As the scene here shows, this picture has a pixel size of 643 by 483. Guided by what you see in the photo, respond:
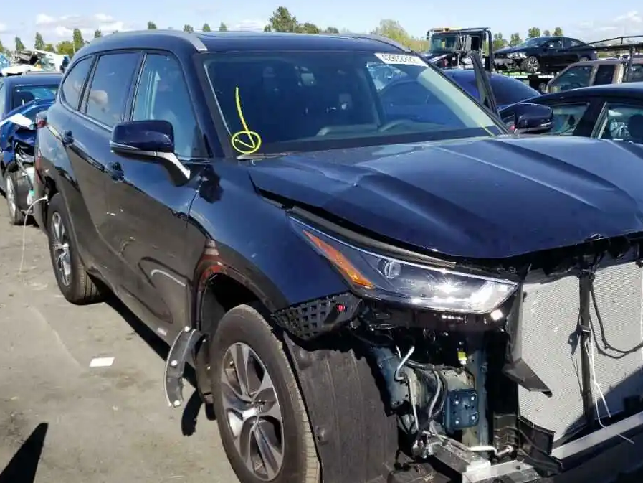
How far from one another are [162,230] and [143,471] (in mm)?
1184

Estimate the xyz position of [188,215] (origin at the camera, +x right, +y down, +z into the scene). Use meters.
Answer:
(-0.60, -0.12, 3.35)

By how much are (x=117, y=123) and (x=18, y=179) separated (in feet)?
16.5

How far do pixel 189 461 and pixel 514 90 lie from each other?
9349 millimetres

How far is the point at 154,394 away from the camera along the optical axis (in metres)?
4.48

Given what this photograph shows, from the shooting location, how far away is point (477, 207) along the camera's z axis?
8.35ft

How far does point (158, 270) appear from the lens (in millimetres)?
3782

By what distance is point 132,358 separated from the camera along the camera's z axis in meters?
5.05

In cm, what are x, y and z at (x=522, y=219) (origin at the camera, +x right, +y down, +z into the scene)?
(68, -7, 248)

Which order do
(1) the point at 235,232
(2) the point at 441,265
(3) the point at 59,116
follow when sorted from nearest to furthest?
(2) the point at 441,265
(1) the point at 235,232
(3) the point at 59,116

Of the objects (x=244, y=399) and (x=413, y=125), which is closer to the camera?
(x=244, y=399)

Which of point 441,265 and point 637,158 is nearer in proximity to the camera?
point 441,265

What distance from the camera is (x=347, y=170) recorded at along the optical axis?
9.70 feet

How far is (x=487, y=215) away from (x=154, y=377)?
116 inches

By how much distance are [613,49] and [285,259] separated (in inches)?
411

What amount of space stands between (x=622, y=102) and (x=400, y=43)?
178 centimetres

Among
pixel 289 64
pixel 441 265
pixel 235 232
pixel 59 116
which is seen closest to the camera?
pixel 441 265

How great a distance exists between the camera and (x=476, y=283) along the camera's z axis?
95.1 inches

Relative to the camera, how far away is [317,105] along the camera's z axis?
377 cm

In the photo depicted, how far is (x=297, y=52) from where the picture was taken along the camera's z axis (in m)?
3.99

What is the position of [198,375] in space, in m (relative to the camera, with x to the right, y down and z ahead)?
(-0.58, 0.64, 3.49)

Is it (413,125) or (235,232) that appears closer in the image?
(235,232)

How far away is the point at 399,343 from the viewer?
2.62 metres
